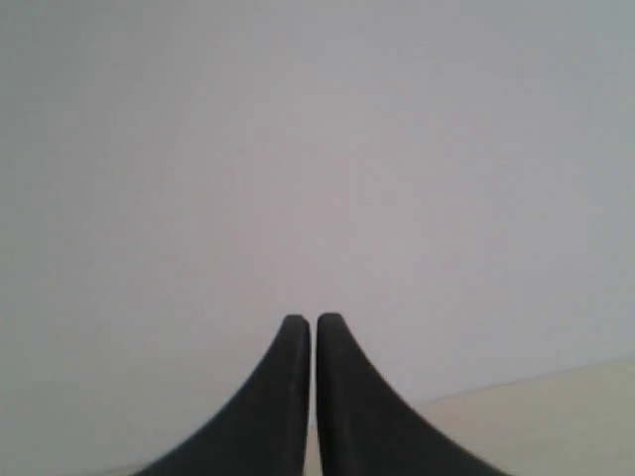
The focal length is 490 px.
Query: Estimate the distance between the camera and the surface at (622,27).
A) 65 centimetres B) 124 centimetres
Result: A) 65 centimetres
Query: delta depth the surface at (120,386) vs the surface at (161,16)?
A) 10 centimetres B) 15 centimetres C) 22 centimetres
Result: A) 10 centimetres
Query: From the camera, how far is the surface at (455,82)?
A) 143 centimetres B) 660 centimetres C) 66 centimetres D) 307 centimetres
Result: C) 66 centimetres
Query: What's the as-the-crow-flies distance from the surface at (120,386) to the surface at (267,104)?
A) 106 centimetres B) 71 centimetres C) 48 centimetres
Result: C) 48 centimetres
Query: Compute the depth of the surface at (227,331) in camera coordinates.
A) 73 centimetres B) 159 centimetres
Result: A) 73 centimetres
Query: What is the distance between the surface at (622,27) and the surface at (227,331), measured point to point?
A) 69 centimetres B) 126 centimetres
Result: A) 69 centimetres
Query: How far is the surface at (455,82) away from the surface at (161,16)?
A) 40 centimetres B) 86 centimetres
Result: A) 40 centimetres
